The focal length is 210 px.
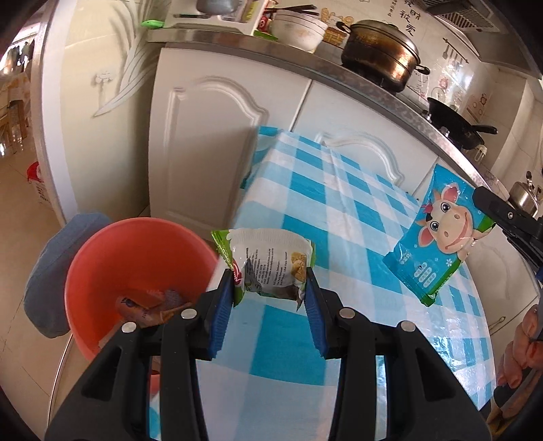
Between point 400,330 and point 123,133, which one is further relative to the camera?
point 123,133

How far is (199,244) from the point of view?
0.862ft

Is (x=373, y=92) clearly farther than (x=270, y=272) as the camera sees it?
Yes

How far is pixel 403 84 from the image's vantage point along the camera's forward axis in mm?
462

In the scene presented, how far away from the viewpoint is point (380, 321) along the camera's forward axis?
166mm

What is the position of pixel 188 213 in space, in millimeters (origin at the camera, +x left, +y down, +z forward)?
(281, -27, 694)

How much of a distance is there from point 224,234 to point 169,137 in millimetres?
527

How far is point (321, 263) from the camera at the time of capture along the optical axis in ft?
0.643

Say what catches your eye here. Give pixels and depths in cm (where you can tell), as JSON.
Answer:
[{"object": "red bin", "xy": [112, 258], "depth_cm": 24.3}, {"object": "blue cow-print packet", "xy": [441, 234], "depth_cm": 12.6}, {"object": "blue cushion", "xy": [51, 271]}]

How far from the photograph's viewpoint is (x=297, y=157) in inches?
14.13

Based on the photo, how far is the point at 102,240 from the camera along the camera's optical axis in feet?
0.706

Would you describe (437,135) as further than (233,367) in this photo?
Yes

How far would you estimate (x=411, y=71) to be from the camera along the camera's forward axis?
1.403ft

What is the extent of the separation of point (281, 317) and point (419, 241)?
5.18 inches

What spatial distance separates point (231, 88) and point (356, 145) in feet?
1.092

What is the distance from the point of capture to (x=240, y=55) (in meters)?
0.356

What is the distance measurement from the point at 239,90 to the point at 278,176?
290mm

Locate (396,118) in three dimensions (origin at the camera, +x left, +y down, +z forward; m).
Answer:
(-0.309, -0.247, 0.387)
